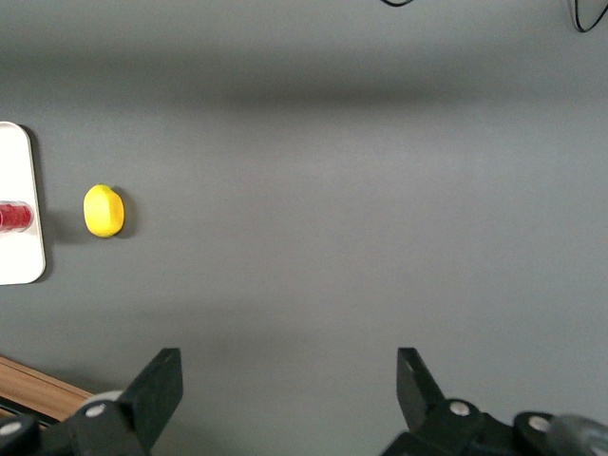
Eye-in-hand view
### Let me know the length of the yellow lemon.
7.6 centimetres.

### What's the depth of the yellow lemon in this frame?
54.1 centimetres.

